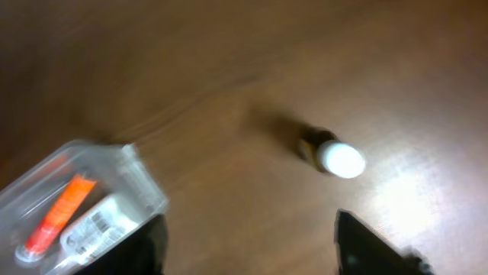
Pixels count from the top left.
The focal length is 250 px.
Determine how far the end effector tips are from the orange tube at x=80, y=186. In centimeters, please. 30.9 cm
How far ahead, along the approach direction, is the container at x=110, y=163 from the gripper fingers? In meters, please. 0.156 m
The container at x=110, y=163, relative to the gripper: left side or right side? left
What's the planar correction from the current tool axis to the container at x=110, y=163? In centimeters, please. 14.2 cm left, then 6.4 cm down
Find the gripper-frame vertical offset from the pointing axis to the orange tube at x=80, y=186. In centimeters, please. 12.0 cm down
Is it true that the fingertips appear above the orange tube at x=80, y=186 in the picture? no
